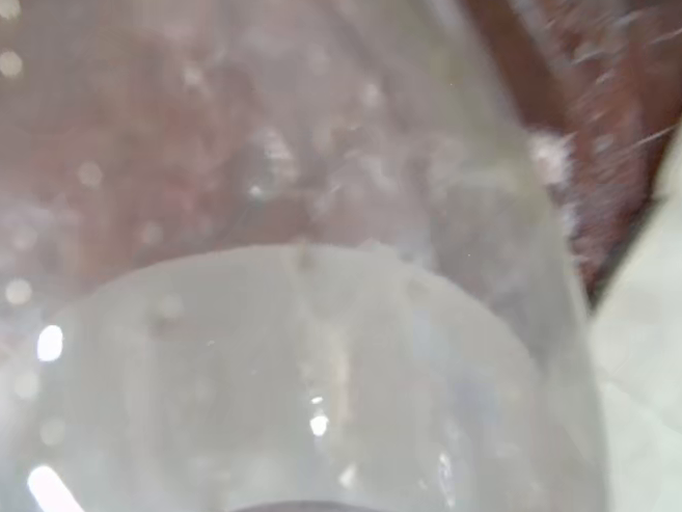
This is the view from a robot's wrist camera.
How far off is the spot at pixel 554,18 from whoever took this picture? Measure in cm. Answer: 23.2 cm
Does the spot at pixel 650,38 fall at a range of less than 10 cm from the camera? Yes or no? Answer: no
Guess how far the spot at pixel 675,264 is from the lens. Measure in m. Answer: 0.261 m
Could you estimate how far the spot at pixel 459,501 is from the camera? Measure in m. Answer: 0.115 m
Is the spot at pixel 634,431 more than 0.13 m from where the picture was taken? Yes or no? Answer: yes
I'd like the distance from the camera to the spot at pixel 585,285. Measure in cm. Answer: 26.2 cm
